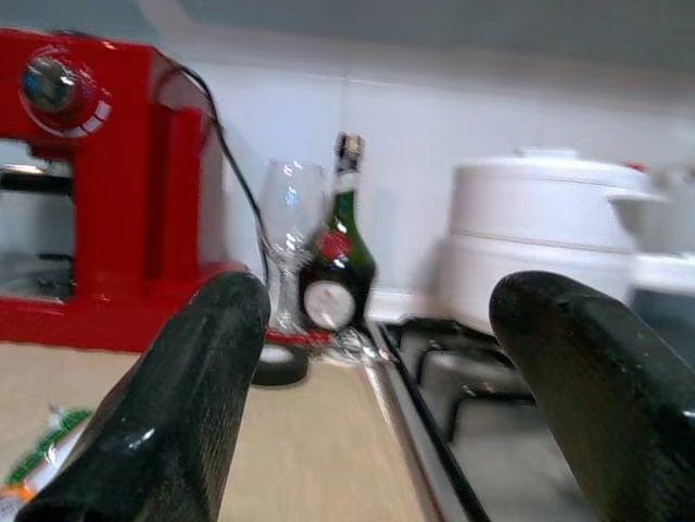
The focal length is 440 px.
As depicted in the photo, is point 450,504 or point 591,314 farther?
point 450,504

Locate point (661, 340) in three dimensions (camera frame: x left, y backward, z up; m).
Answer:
(-0.047, -0.065, -0.013)

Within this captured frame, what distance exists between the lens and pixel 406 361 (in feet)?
1.410

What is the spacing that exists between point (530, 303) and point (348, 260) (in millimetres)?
423

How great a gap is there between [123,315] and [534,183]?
39.5cm

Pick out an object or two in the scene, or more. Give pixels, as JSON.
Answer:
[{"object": "wine glass", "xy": [286, 233]}]

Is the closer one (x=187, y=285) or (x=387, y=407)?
(x=387, y=407)

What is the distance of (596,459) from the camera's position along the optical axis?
0.069 m

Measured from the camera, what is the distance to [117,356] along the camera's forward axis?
15.76 inches

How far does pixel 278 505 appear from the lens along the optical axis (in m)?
0.221

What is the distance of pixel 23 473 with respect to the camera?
0.635 ft

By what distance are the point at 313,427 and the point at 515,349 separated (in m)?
0.239

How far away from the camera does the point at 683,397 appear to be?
0.056 meters

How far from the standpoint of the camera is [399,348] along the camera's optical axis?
1.535 ft

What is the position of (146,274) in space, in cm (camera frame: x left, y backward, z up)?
(18.4, -40.6, -1.8)

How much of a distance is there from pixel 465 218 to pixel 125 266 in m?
0.330

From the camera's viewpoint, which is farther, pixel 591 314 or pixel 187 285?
pixel 187 285

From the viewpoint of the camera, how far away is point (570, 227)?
15.44 inches
